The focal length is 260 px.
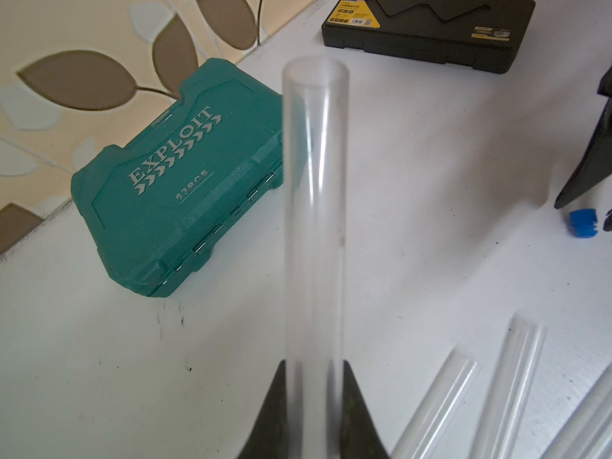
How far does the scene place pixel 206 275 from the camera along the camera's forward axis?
278 mm

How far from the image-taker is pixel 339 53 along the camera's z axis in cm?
36.5

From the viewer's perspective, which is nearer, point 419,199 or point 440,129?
point 419,199

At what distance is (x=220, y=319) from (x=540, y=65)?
0.429 m

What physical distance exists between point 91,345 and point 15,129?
268 millimetres

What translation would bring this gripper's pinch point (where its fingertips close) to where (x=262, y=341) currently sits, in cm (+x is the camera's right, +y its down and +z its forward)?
(-4.3, 4.5, 14.1)

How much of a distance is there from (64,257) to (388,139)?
425 millimetres

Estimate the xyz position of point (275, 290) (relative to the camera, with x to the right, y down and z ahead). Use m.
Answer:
(-0.029, 0.056, 0.252)

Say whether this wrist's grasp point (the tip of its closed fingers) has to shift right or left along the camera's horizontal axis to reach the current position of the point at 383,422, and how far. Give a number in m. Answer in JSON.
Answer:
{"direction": "right", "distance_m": 0.055}

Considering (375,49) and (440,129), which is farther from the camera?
(375,49)

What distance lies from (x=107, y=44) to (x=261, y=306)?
0.366 m

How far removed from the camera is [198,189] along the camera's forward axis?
0.253m

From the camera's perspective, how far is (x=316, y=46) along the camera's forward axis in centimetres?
38.4

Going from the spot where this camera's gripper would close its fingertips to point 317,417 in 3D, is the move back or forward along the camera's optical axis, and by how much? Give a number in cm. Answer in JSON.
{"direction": "back", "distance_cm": 2.7}

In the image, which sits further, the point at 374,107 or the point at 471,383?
the point at 374,107

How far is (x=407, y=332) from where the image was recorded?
210 mm

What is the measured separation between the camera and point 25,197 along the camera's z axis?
37.1 cm

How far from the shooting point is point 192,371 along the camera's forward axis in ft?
0.795

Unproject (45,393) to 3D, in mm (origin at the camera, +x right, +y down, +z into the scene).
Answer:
(-265, 157, 272)

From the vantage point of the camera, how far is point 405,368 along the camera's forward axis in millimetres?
201

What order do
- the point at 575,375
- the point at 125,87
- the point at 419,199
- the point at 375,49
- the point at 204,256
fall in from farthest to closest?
the point at 125,87
the point at 375,49
the point at 204,256
the point at 419,199
the point at 575,375

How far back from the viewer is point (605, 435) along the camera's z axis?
15.9cm

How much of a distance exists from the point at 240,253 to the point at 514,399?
25.5 centimetres

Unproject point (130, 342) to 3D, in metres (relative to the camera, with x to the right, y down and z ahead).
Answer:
(-0.179, 0.108, 0.270)

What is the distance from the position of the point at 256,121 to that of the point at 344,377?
9.96 inches

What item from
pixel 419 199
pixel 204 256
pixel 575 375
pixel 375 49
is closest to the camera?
pixel 575 375

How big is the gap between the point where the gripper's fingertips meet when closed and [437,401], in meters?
0.150
